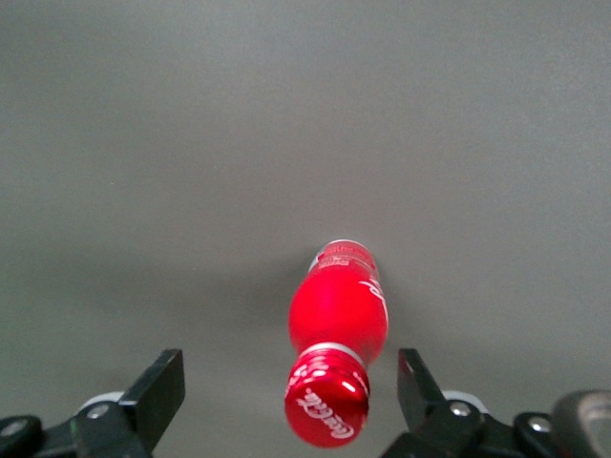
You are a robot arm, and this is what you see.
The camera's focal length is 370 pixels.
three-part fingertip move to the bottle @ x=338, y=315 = Right 22 millimeters, then up 16 millimeters, then forward 4 millimeters
